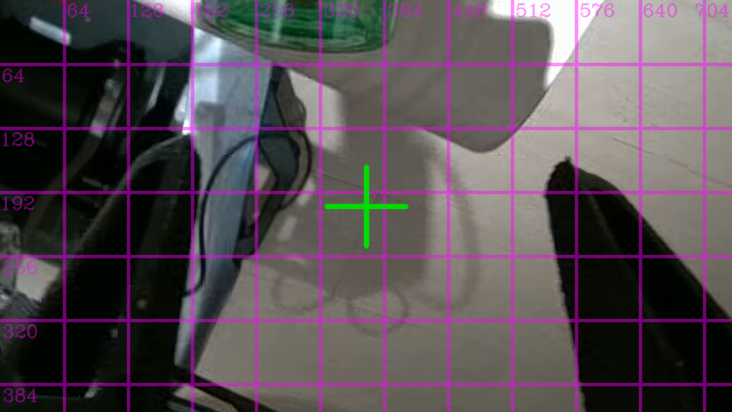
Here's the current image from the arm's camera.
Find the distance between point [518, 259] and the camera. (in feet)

4.1

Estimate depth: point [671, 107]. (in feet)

3.7

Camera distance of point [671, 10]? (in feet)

3.5

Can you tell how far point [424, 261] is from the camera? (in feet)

4.1

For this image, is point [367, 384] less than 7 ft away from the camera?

Yes.

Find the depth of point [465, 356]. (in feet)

4.4

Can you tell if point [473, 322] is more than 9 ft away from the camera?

No.

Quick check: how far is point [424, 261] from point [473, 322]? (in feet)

0.5

